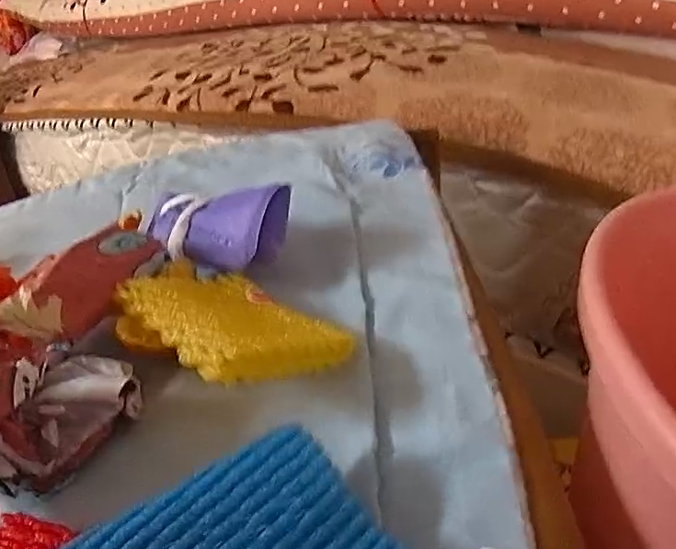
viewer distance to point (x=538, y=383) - 18.1 in.
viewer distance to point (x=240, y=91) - 20.4 in.
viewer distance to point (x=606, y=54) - 19.4 in.
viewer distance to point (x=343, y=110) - 17.9 in.
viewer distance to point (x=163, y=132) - 24.4 in.
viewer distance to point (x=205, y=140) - 23.2 in.
